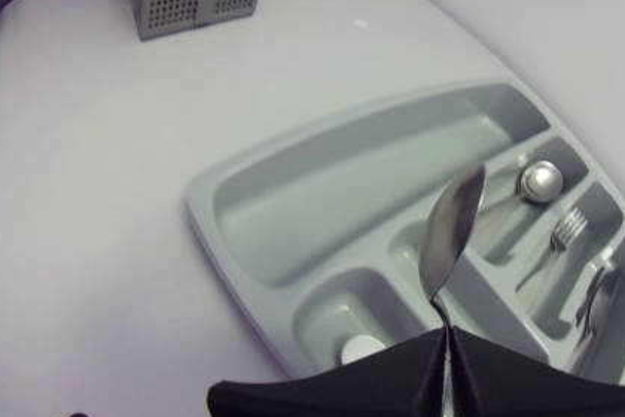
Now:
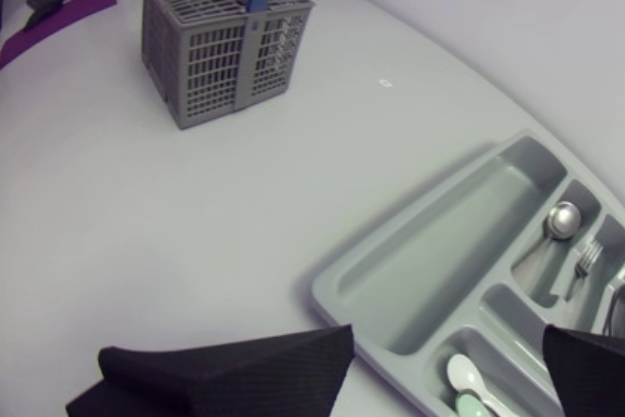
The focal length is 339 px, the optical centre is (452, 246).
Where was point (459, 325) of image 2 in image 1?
[356, 263]
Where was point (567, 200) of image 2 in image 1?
[548, 159]
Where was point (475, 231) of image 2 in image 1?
[425, 172]
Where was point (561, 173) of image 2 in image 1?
[542, 125]
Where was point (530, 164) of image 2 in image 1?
[507, 115]
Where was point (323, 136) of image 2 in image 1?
[273, 57]
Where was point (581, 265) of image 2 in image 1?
[558, 237]
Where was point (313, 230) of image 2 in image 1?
[226, 140]
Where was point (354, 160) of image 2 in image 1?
[299, 81]
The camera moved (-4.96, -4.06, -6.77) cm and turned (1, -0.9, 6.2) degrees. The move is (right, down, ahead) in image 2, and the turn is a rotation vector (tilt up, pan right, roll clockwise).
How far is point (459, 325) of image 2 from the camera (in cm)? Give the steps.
Match in image 1: (356, 263)
Lens distortion: small
Without the rotation = (356, 263) rotated by (-1, 0.9, -6.2) degrees = (364, 279)
Parallax in x = 364 - 459 = -95 px
Pixels from centre = 364 - 452 = -88 px
Depth = (focal length × move right - pixels from centre × move ahead) / parallax = (339 × (-4.96) - (-88) × (-6.77)) / (-95) = (-1681.44 - 595.76) / (-95) = -2277.2 / (-95) = 24.0 cm
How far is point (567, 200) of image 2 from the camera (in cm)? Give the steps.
Match in image 1: (548, 159)
Lens distortion: small
Without the rotation = (548, 159) rotated by (-1, 0.9, -6.2) degrees = (544, 155)
Parallax in y = 155 - 200 = -45 px
Pixels from centre = 155 - 246 = -91 px
Depth = (focal length × move down - pixels from centre × move ahead) / parallax = (339 × (-4.06) - (-91) × (-6.77)) / (-45) = (-1376.34 - 616.07) / (-45) = -1992.41 / (-45) = 44.3 cm
